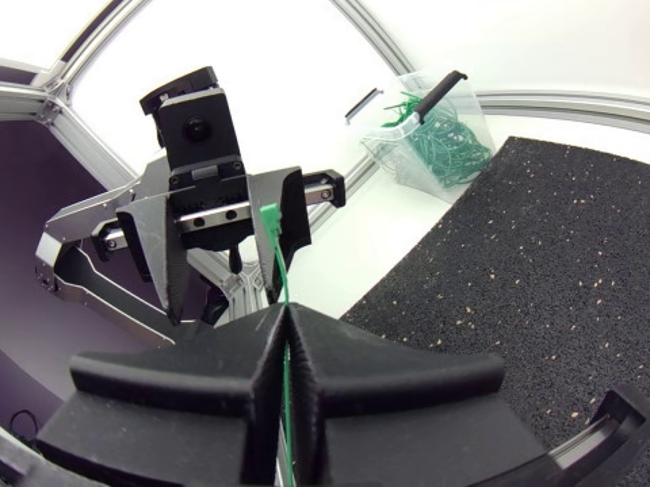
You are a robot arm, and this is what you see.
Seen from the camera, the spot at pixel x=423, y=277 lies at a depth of 16.4 inches.
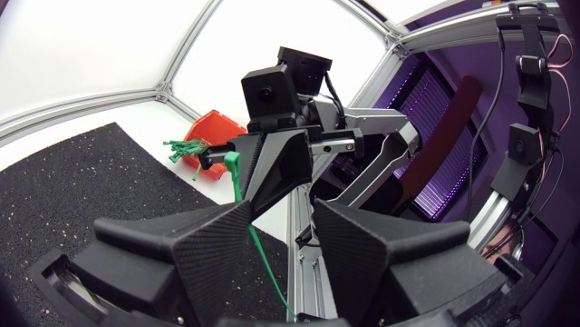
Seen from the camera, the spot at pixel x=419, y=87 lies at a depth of 88.3 inches.
